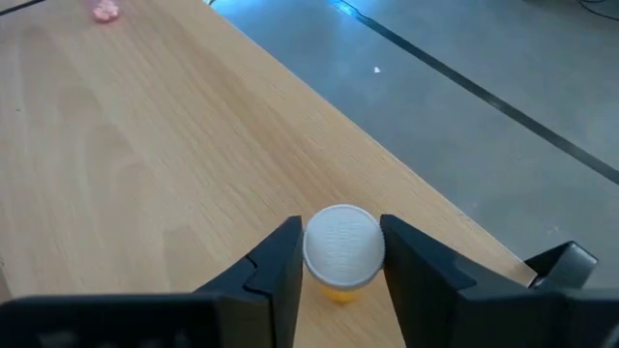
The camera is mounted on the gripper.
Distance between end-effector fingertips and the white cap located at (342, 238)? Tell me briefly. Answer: The distance from the fingertips to the white cap located at (342, 238) is 1.5 centimeters.
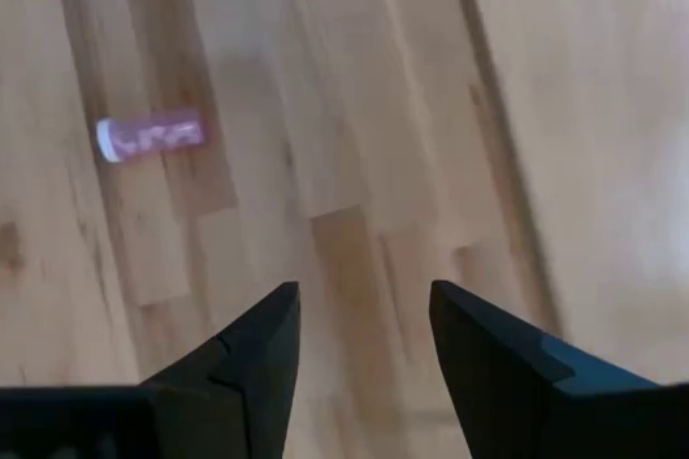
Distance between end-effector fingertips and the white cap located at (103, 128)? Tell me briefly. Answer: The distance from the fingertips to the white cap located at (103, 128) is 23.6 centimeters.
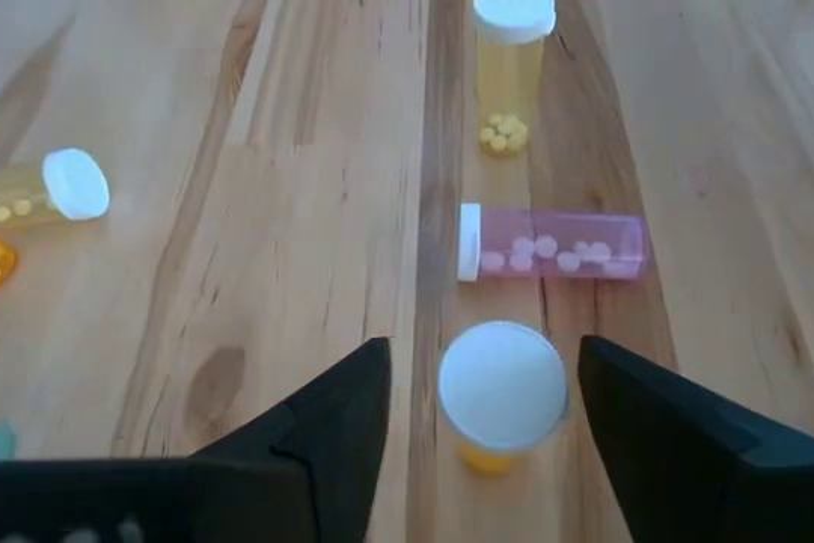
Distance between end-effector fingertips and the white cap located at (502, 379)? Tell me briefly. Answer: The distance from the fingertips to the white cap located at (502, 379) is 1.4 centimeters.
